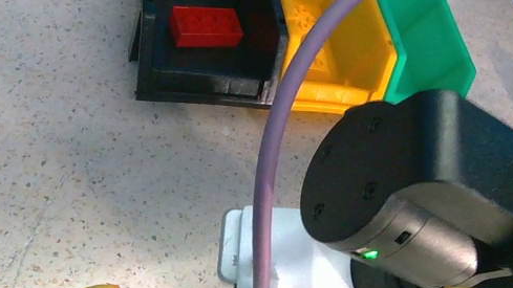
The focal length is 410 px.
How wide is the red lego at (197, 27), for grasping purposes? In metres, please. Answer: 0.037 metres
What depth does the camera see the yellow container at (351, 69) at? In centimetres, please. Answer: 45.0 centimetres
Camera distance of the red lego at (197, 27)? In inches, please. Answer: 15.0 inches
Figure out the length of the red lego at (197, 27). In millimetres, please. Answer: 66 millimetres
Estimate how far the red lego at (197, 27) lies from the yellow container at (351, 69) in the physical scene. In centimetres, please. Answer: 17.3 centimetres
